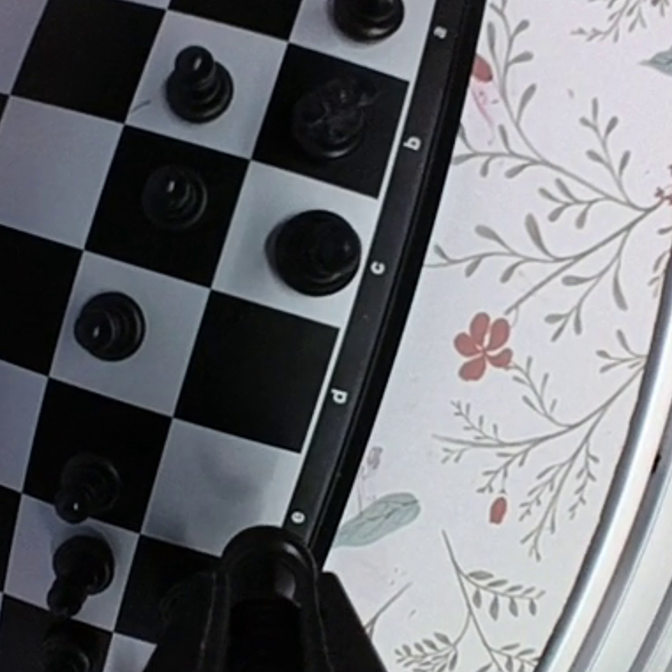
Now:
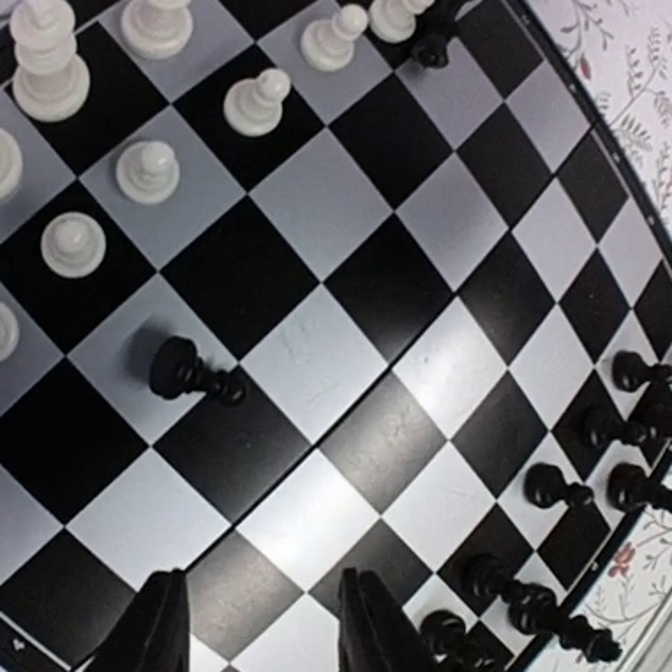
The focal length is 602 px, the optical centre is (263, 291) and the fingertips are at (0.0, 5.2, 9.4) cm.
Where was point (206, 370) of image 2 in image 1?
out of view
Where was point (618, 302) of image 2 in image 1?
[135, 19]
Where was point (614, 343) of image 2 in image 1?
[151, 69]
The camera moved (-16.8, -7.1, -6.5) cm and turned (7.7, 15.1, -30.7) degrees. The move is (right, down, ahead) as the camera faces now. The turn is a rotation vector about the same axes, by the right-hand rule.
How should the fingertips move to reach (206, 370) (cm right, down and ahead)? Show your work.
Same point in image 1: out of view, so can't triangulate
Depth by eye ≈ 14.5 cm
Right of the camera = (x − centre x) × depth / focal length = (206 − 263) × 14.5 / 602 = -1.4 cm
Down from the camera = (y − centre y) × depth / focal length = (370 − 291) × 14.5 / 602 = 1.9 cm
From the fingertips = (right, down, depth) − fingertips = (-1.4, 1.9, 14.5) − (0.0, 5.2, 9.4) = (-1.4, -3.3, 5.1) cm
Would the fingertips close on that exact spot? no
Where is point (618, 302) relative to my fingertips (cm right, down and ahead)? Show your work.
Same point in image 1: (135, 19)
Lens distortion: too large to triangulate
Depth by eye ≈ 20.2 cm
Right of the camera ≈ 13.5 cm
Down from the camera ≈ 0.4 cm
From the fingertips = (right, down, depth) − fingertips = (13.5, 0.4, 20.2) − (0.0, 5.2, 9.4) = (13.5, -4.8, 10.8) cm
Would the fingertips close on that exact spot? no
